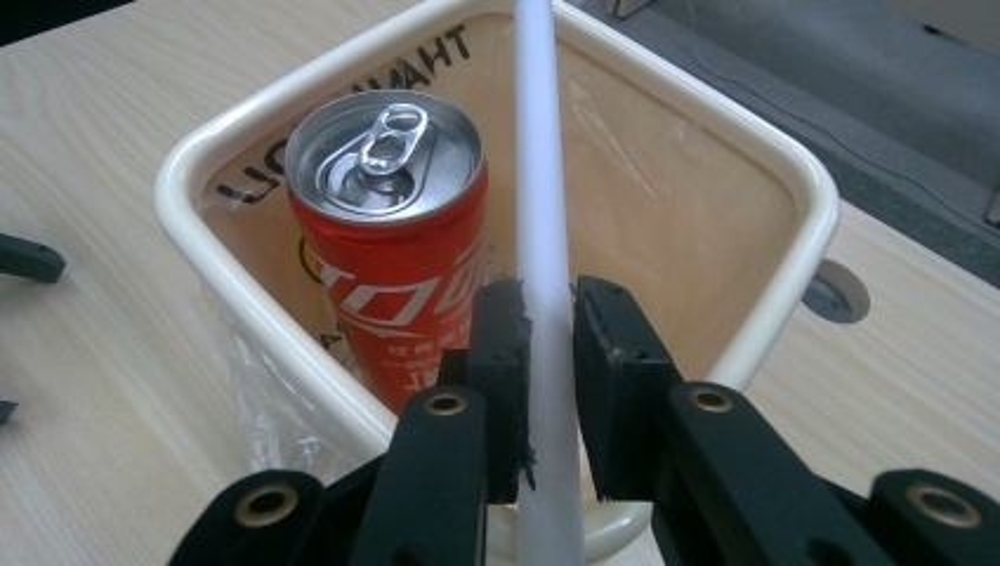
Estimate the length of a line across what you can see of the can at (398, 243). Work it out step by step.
True span ≈ 5.2 cm
Endpoints: (321, 275), (485, 208)
Apparent span = sqrt((485 - 321)^2 + (275 - 208)^2) = 177 px
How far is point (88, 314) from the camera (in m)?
0.27
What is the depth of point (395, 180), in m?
0.14
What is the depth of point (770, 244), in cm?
17.8
